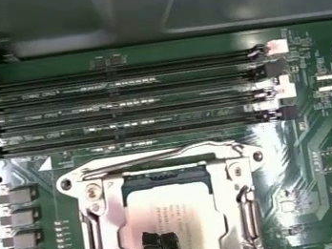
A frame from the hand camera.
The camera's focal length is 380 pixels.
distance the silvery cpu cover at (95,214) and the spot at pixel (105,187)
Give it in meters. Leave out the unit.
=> 0.014
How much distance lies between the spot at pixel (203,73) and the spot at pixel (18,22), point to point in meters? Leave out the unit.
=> 0.090
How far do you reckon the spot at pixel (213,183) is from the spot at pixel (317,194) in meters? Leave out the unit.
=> 0.054
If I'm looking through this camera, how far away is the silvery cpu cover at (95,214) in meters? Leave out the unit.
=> 0.179
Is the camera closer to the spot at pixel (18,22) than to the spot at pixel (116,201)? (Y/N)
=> Y
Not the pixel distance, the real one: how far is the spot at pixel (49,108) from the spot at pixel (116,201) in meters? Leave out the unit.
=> 0.055
